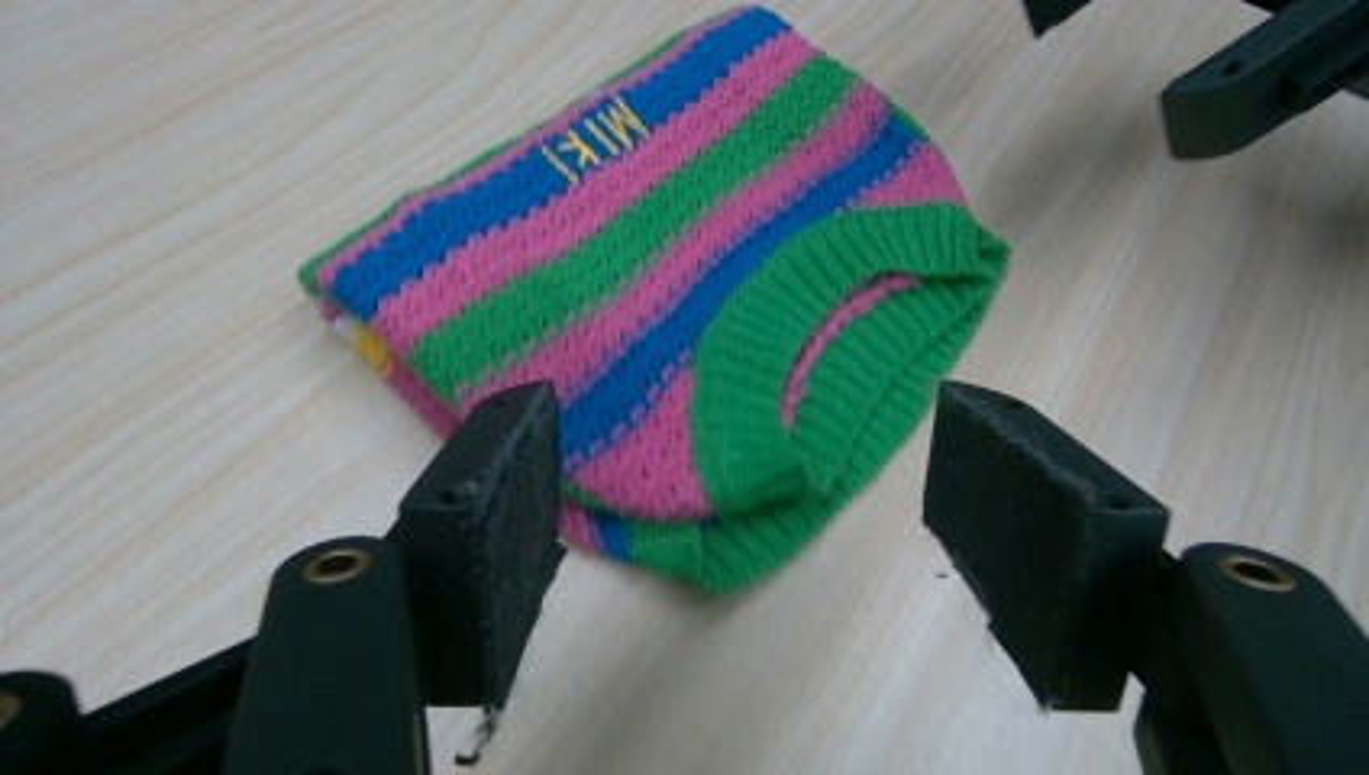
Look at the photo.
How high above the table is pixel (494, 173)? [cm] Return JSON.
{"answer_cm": 2.5}

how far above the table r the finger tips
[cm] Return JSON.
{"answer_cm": 5.8}

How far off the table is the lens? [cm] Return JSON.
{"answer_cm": 15.8}

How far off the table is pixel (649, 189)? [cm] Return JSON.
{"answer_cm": 1.9}

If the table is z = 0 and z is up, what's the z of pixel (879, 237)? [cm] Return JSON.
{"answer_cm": 1.7}

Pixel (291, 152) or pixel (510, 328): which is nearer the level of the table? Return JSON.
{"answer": "pixel (291, 152)"}

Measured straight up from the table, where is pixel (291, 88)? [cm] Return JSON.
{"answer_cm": 0.0}

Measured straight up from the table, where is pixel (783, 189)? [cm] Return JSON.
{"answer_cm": 1.7}

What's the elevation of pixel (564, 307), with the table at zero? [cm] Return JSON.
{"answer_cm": 1.9}

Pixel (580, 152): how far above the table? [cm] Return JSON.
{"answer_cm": 2.4}

